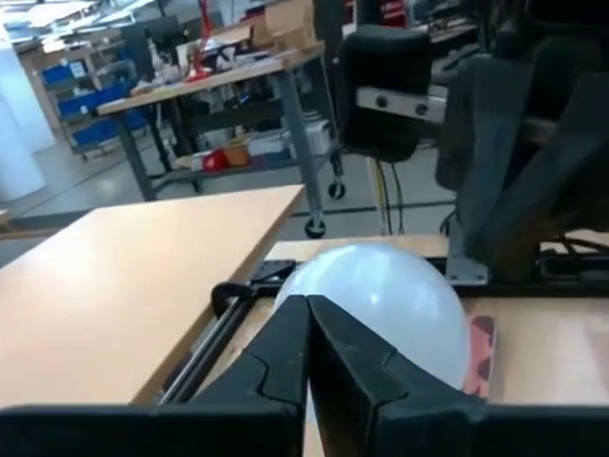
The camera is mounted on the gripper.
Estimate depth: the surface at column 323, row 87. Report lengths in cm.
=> 287.9
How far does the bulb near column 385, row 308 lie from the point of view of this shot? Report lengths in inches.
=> 5.2
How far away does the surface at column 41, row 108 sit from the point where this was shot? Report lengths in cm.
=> 520.8
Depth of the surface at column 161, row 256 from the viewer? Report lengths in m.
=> 0.910
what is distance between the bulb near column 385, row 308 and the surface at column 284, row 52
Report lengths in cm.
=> 241.5
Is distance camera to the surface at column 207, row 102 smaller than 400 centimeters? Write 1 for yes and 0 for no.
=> 1
